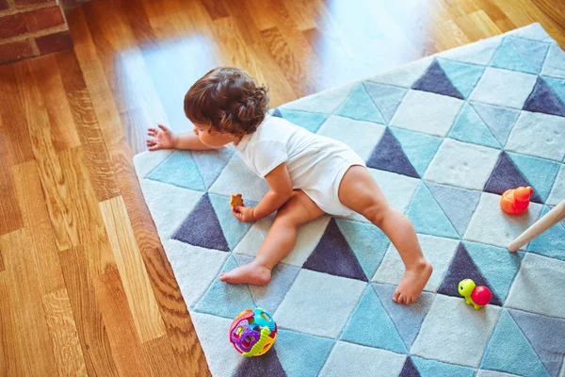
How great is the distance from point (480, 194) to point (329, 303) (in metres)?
0.46

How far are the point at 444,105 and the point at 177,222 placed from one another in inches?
30.5

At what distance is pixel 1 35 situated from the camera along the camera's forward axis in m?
1.48

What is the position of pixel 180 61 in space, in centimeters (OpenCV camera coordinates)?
(-30, -37, 155)

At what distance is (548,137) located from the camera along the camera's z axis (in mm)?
1354

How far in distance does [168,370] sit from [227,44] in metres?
0.96

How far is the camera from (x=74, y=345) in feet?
3.61

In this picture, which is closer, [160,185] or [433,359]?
[433,359]

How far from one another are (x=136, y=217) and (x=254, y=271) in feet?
1.12

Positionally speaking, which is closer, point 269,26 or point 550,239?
point 550,239

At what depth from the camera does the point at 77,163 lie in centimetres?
136

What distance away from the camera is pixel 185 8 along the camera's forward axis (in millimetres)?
1676

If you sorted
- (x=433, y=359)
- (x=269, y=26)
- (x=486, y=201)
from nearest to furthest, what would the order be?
(x=433, y=359) → (x=486, y=201) → (x=269, y=26)

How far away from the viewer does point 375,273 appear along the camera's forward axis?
1158 millimetres

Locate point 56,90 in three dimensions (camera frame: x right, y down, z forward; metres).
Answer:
(-0.64, -0.28, 1.49)

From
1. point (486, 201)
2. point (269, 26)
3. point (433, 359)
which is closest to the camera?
point (433, 359)

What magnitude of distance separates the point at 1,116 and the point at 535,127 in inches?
56.7

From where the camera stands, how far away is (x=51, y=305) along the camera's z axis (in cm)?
115

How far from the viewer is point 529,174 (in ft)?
4.23

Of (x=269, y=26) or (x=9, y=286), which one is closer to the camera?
(x=9, y=286)

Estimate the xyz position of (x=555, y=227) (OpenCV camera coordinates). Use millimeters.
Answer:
(630, 90, 1209)

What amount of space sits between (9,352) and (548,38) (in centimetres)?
164

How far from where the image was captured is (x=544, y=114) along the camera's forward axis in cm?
139
